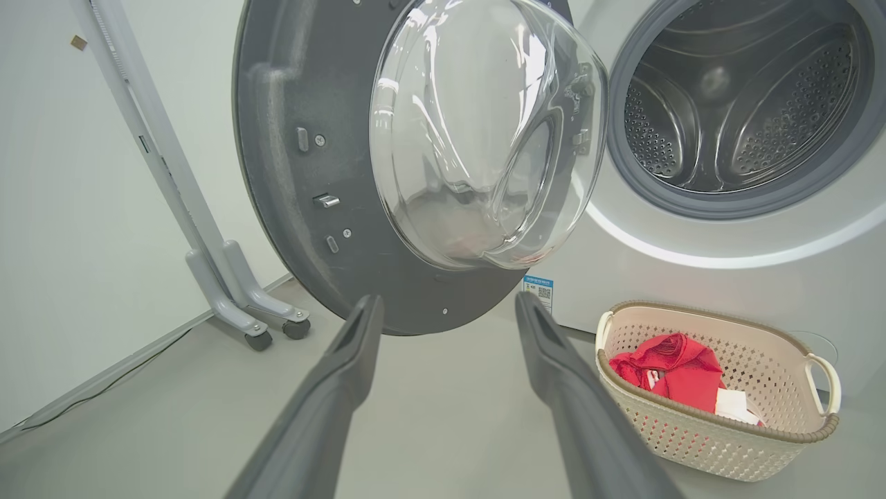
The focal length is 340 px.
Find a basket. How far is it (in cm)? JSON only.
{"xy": [726, 437], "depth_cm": 41.6}
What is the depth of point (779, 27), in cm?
55.9
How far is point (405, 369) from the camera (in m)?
0.546
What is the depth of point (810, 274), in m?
0.465
